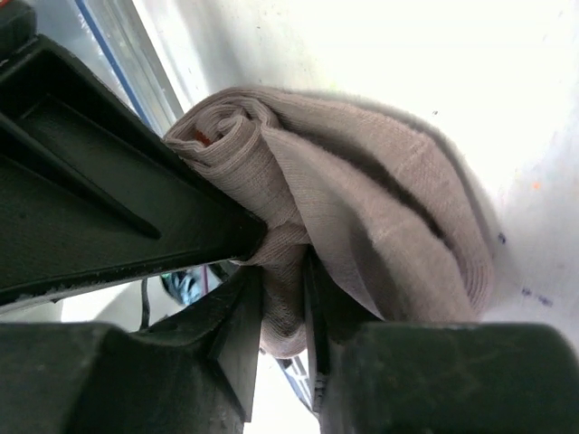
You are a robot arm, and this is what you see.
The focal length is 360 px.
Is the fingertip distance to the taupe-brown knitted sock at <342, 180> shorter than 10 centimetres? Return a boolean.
true

